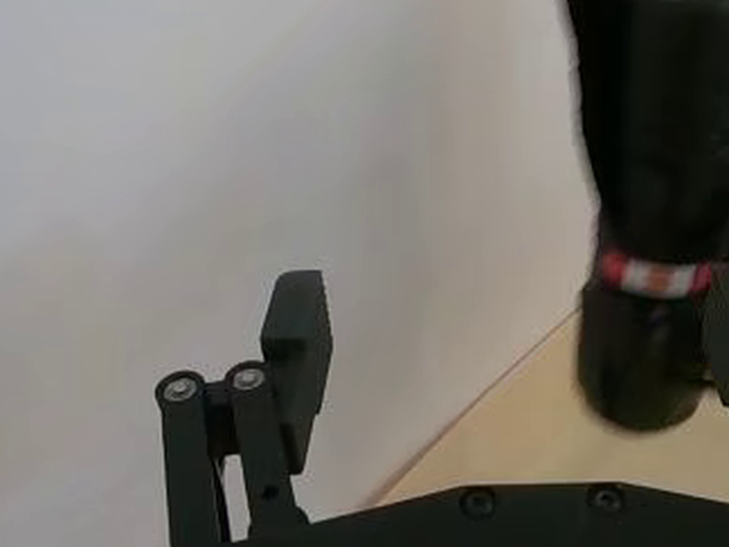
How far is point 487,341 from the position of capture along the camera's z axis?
457mm

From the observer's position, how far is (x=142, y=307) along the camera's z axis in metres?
0.247

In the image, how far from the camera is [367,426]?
37.6 centimetres

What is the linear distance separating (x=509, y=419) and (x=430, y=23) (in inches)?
9.49

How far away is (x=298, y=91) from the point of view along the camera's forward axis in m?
0.274

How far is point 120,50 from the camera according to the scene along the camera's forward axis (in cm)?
21.7

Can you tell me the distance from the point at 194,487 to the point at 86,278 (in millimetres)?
98

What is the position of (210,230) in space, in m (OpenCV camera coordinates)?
(-0.043, -0.013, 0.261)

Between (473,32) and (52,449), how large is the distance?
22.0 cm

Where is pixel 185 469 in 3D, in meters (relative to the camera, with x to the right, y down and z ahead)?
(-0.028, 0.031, 0.149)

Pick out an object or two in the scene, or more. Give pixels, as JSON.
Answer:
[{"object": "roll", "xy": [667, 208]}]

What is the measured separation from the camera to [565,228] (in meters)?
0.505

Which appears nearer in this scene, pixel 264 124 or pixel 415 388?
pixel 264 124

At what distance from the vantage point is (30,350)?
22.1 cm

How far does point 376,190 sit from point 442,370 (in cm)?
12.5

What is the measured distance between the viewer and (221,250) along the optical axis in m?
0.267

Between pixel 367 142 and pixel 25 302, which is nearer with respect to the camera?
pixel 25 302

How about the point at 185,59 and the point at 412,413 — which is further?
the point at 412,413
